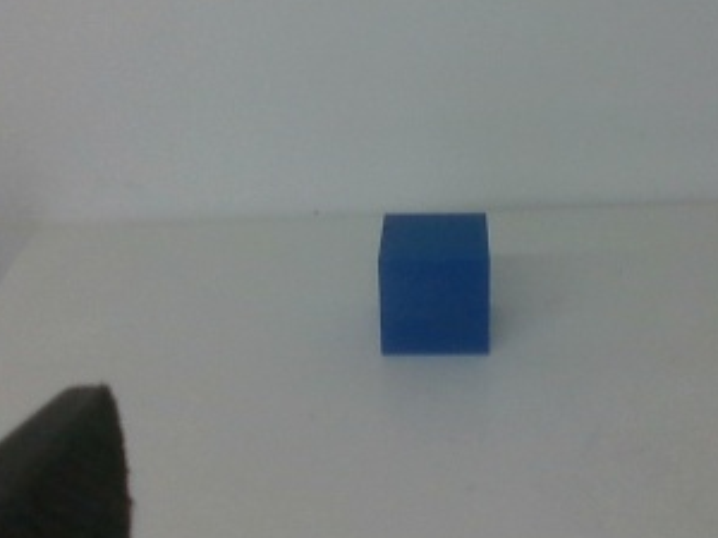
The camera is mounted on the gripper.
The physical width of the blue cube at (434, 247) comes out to 0.050 m.
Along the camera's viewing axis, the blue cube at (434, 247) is 0.493 m out.
